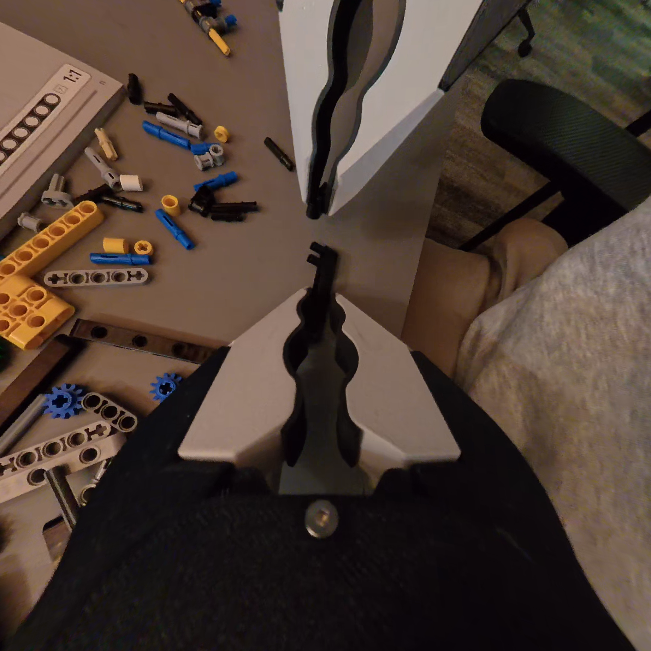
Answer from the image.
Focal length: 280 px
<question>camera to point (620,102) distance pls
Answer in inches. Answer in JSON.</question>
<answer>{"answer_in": 68.4}</answer>
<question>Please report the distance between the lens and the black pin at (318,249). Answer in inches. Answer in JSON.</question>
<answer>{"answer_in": 6.4}</answer>
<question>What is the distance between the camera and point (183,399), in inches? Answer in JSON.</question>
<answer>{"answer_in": 3.1}</answer>
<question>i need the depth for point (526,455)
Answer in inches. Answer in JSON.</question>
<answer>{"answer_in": 5.4}</answer>
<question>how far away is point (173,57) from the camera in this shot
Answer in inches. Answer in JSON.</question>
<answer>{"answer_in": 6.8}</answer>
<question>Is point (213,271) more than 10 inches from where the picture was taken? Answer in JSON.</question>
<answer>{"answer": false}</answer>
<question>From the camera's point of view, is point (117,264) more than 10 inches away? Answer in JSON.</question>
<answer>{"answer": false}</answer>
